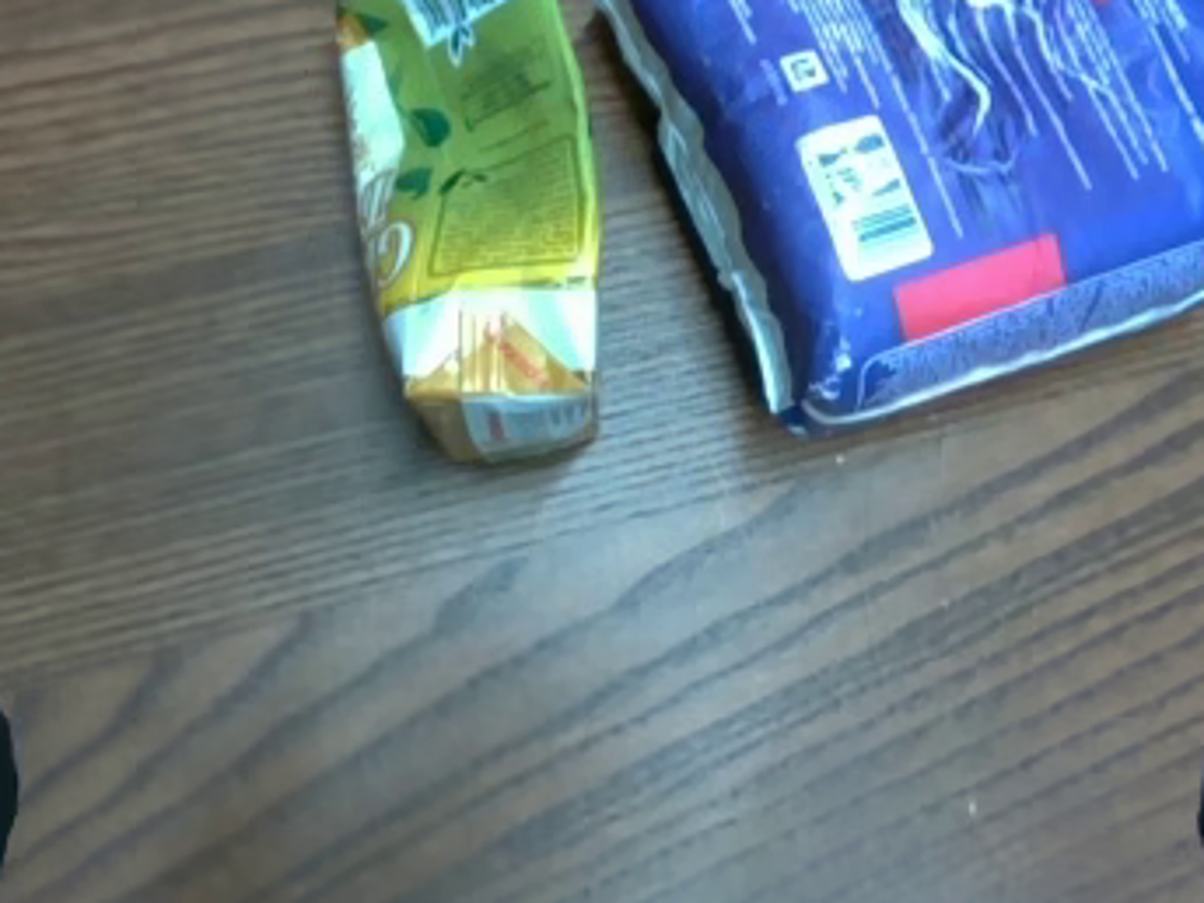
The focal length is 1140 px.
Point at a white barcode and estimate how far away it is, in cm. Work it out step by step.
Position in the image: (852, 166)
Edges: (837, 125), (893, 269)
Apparent size = sqrt((893 - 837)^2 + (269 - 125)^2) = 155 px
Physical size: about 3.2 cm
Distance = focal length * physical size / apparent size = 1140 * 3.2 / 155 = 23.5 cm
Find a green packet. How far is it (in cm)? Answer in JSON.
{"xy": [463, 92], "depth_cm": 24.0}
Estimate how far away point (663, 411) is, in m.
0.278
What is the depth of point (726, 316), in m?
0.285
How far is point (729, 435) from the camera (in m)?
0.277
